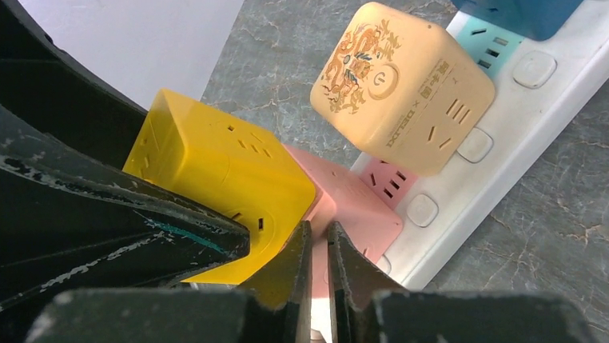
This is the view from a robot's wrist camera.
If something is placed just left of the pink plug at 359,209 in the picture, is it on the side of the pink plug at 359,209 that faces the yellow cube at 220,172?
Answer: Yes
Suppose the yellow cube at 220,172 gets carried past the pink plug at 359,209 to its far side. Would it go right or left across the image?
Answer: Right
